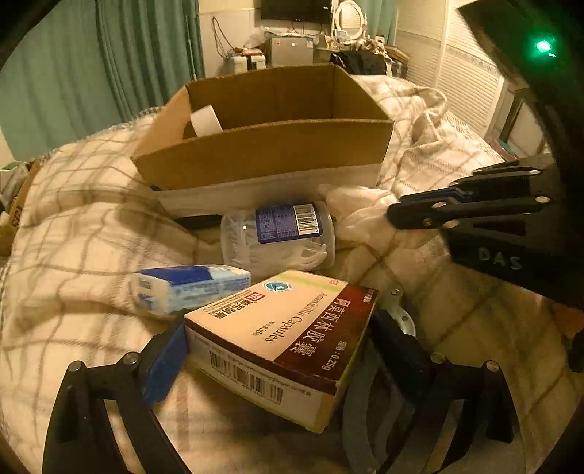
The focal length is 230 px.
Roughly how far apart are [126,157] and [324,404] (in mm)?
338

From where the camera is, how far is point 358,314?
0.104 metres

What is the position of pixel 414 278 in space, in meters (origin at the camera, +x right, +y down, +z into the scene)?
(0.095, 0.021, 0.142)

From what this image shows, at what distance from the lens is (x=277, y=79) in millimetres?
243

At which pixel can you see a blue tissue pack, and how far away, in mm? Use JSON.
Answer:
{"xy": [189, 288], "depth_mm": 112}

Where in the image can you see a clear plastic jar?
[277,237]

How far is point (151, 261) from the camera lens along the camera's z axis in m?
0.162

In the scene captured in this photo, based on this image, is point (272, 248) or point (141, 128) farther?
point (141, 128)

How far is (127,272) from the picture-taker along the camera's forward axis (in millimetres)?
135

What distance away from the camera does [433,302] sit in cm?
11.9

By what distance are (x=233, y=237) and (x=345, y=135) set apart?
114 mm

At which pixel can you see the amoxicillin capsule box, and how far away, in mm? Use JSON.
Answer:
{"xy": [280, 343], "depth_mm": 81}

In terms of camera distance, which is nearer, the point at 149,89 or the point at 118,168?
the point at 118,168

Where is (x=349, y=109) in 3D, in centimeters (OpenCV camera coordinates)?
(8.0, -17.0, 22.6)

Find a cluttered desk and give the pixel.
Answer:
(292, 47)

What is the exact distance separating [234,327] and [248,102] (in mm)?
304

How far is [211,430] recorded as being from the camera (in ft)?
0.269

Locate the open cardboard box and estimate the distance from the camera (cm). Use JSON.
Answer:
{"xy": [262, 153], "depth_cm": 15.5}

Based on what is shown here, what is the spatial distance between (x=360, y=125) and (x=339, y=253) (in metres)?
0.102

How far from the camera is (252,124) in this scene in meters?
0.302

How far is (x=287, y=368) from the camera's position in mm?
68
